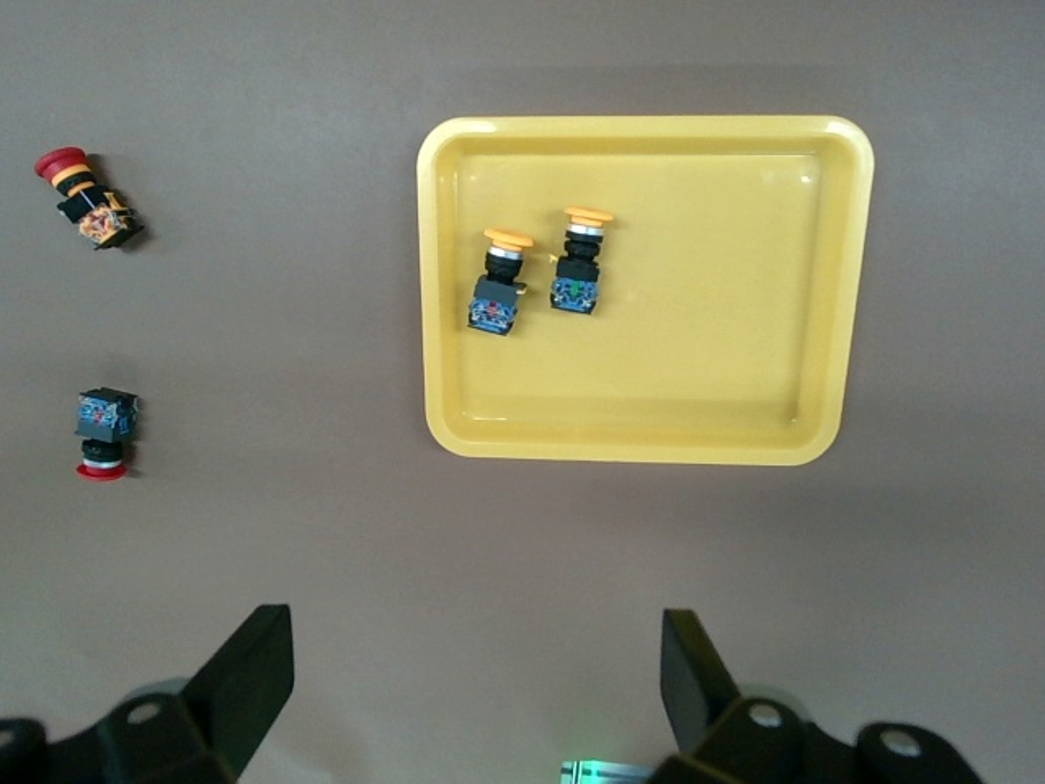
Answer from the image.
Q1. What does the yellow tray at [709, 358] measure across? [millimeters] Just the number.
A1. 334

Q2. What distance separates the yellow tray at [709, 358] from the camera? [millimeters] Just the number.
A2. 523

